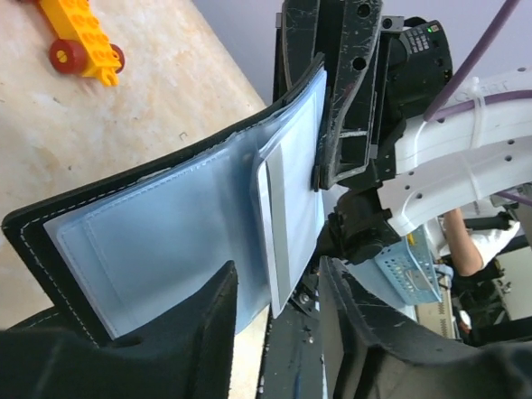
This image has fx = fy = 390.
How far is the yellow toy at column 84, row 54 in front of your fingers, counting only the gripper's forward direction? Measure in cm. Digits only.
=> 22.7
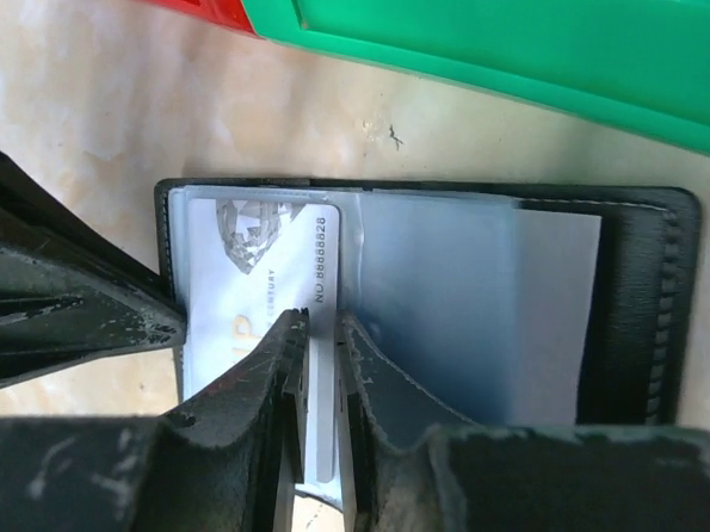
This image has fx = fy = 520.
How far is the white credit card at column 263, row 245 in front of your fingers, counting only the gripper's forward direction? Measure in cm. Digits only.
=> 2.2
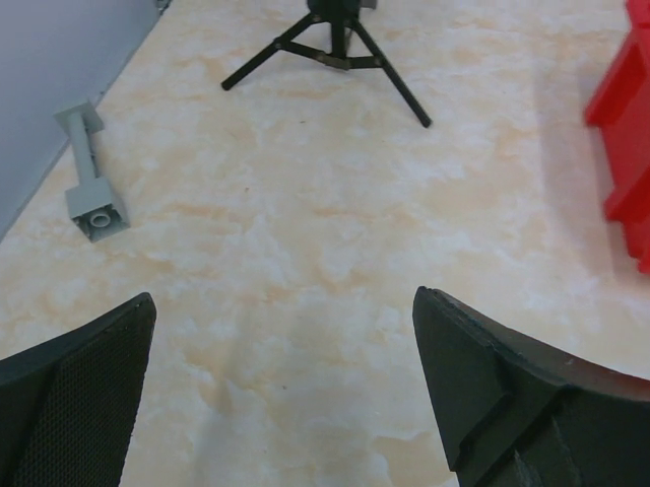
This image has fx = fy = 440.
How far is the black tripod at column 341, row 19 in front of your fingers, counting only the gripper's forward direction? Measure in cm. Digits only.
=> 28.9
